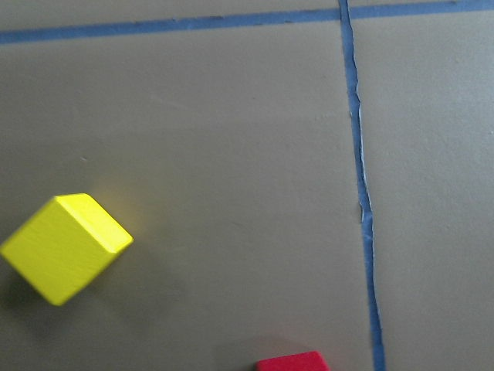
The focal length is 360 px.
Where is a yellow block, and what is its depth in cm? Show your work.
Position in the image: (69, 241)
Edge pixels: (29, 280), (101, 208)
Apparent span = sqrt((101 - 29)**2 + (280 - 208)**2) = 102 px
True span ~ 6.2 cm
Distance from the camera = focal length * true span / apparent span = 360 * 6.2 / 102 = 21.9 cm
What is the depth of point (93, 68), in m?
0.256
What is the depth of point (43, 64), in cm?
25.4
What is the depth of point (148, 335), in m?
0.254
